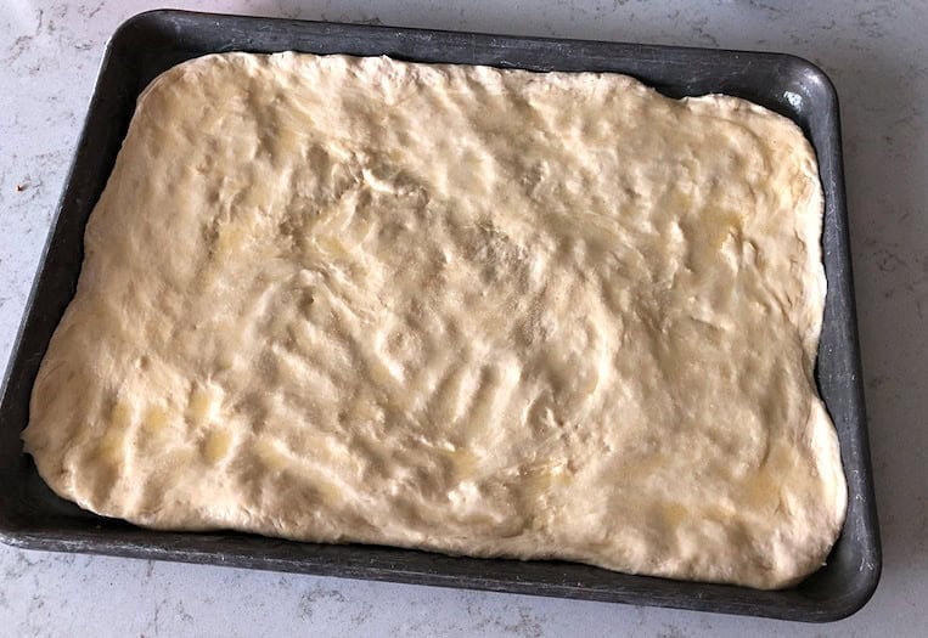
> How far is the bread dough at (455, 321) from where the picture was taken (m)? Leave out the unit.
0.676
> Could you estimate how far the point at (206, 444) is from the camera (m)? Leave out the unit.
0.653
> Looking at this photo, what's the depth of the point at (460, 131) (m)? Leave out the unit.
0.719
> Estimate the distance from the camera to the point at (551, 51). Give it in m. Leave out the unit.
0.738
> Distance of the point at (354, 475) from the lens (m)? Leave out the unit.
0.642
